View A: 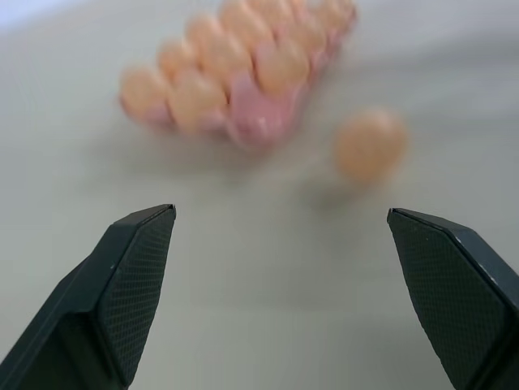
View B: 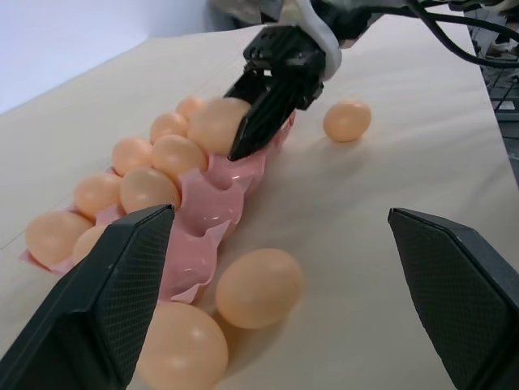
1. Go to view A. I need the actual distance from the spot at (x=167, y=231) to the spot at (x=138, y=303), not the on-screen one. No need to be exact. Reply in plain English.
A string stretched from the spot at (x=167, y=231) to the spot at (x=138, y=303) would measure 1 inch.
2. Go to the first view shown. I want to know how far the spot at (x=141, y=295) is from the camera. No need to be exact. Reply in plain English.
Seen from the camera, the spot at (x=141, y=295) lies at a depth of 3 inches.
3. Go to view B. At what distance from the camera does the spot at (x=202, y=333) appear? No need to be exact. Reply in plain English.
The range from the camera to the spot at (x=202, y=333) is 6 inches.
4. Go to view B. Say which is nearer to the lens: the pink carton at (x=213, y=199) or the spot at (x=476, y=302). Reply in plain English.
Checking the pink carton at (x=213, y=199) against the spot at (x=476, y=302), the one with less depth is the spot at (x=476, y=302).
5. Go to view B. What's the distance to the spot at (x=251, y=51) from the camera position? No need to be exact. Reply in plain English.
The spot at (x=251, y=51) lies at roughly 10 inches from the camera.
